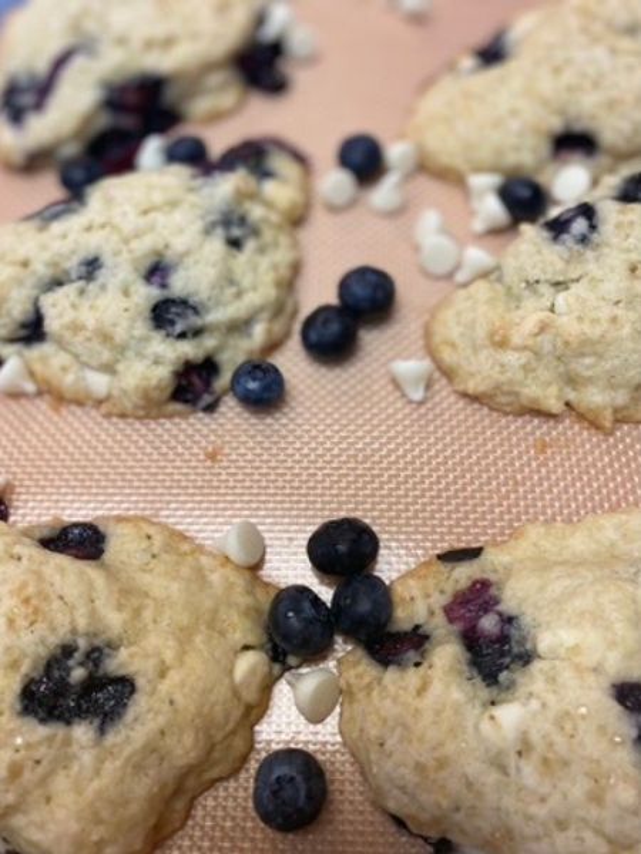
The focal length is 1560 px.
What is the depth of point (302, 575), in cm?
28.7
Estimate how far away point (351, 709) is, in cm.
27.2
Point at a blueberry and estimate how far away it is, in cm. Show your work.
Location: (289, 790)
Edge pixels: (279, 830), (298, 750)
Size in pixels = sqrt((298 - 279)^2 + (830 - 750)^2) = 82 px
Physical size ≈ 1.4 cm
Depth = focal length * physical size / size in pixels = 1560 * 1.4 / 82 = 26.6 cm
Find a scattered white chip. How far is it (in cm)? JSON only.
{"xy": [252, 675], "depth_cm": 27.1}
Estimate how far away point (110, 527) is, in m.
0.285
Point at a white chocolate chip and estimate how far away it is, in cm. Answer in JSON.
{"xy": [315, 693], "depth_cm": 27.2}
